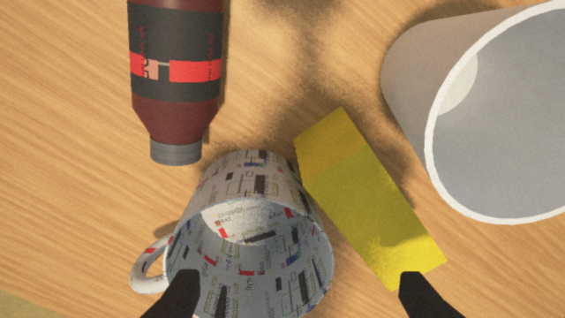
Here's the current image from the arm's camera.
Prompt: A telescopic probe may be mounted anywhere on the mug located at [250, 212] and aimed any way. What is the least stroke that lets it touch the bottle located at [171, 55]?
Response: 1.2 cm.

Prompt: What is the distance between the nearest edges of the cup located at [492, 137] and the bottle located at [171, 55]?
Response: 9.3 cm.

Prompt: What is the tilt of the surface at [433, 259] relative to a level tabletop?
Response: 0 degrees.

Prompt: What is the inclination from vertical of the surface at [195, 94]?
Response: 55 degrees.

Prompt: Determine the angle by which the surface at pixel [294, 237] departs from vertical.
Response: 5 degrees.

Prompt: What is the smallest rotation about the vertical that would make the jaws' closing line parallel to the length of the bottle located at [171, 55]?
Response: 84 degrees.

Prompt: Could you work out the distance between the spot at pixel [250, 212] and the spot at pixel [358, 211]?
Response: 9.5 cm.

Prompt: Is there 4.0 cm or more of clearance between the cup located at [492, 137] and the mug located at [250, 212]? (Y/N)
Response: Y.

